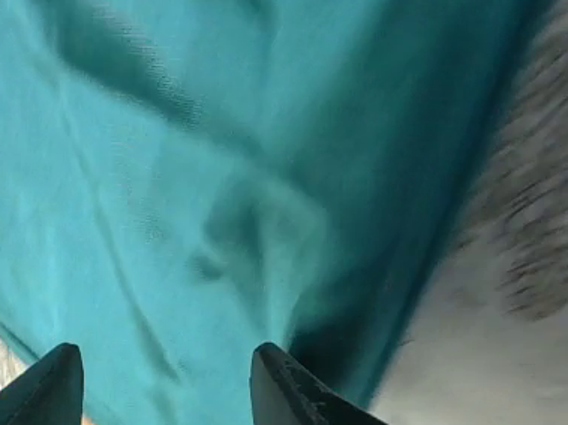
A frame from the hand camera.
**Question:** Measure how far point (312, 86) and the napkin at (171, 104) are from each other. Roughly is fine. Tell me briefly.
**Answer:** Taking depth into account, point (312, 86) and the napkin at (171, 104) are 4 centimetres apart.

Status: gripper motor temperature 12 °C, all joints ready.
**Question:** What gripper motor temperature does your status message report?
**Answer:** The gripper motor temperature is reported as 12 °C.

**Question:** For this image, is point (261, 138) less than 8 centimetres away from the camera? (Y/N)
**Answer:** N.

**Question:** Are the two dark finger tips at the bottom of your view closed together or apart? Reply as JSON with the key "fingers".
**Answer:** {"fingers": "apart"}

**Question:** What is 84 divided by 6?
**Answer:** 14

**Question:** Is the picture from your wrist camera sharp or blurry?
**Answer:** Rather blurry

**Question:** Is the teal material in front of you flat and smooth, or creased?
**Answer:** It is creased, with raised folds running across it.

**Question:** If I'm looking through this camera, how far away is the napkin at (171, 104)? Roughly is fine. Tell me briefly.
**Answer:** The napkin at (171, 104) is at a depth of 17 centimetres.

